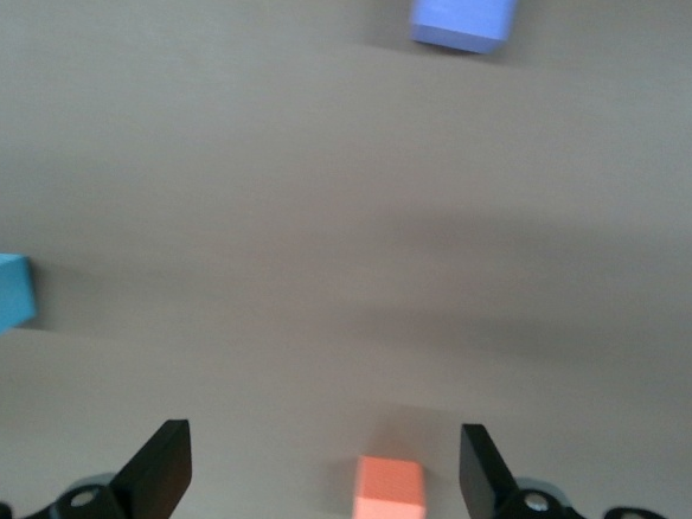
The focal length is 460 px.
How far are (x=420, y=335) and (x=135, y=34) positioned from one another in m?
0.352

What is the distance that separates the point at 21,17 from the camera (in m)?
0.374

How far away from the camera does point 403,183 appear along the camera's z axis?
1.282 feet

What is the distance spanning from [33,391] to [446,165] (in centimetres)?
47.1

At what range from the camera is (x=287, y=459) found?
0.480 m

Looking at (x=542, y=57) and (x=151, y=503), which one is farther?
(x=542, y=57)

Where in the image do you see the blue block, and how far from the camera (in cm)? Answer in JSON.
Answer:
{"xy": [2, 294], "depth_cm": 41.6}

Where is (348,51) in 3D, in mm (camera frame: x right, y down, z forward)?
(2, -165, 364)

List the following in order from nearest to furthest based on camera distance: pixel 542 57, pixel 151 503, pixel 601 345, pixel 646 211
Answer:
pixel 151 503 → pixel 542 57 → pixel 646 211 → pixel 601 345

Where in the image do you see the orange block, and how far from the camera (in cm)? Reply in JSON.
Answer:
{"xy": [388, 500], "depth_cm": 41.5}

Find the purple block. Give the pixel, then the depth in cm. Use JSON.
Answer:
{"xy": [466, 11], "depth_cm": 29.5}

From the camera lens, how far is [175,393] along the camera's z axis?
1.533 ft

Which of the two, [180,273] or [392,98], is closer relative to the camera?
[392,98]

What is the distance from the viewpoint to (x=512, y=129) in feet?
1.220

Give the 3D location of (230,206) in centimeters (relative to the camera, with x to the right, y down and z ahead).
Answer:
(-10.1, -4.6, 40.7)

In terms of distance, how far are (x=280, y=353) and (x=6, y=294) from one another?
0.826 feet

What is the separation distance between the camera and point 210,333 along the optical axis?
44.5 cm

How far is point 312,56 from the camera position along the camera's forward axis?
0.367 meters

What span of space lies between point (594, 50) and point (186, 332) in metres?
0.430

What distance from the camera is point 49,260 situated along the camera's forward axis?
0.435 m
